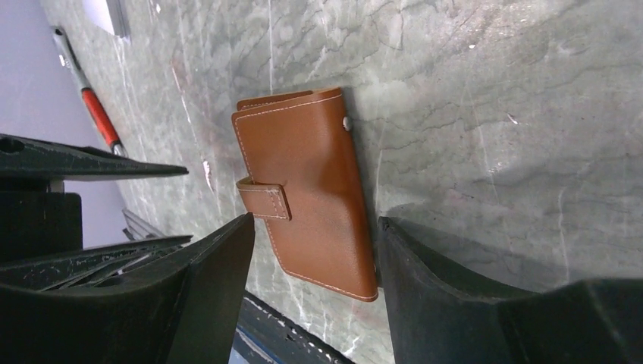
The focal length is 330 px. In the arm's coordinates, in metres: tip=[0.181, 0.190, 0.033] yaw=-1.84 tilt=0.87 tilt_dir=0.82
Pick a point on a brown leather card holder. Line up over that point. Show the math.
Brown leather card holder: at (300, 189)
Where the gripper would land: (332, 212)
Error right in the image ~ -0.020 m
Error up in the image ~ 0.005 m
Image right, in the arm's axes = (cos(yaw), sin(yaw)) = (cos(-1.84), sin(-1.84)) = (-0.266, -0.964)
Image up, in the arm's axes = (-sin(yaw), cos(yaw)) = (0.964, -0.266)
Move = error right * image right + error up * image up = -0.020 * (-0.266, -0.964) + 0.005 * (0.964, -0.266) = (0.010, 0.018) m
Goal = tip + move = (0.181, 0.190) + (0.010, 0.018) = (0.191, 0.208) m
Distance to move = sqrt(0.010**2 + 0.018**2) = 0.021 m
Lined up to begin with (within 0.02 m)? 0.021 >= 0.02, so no
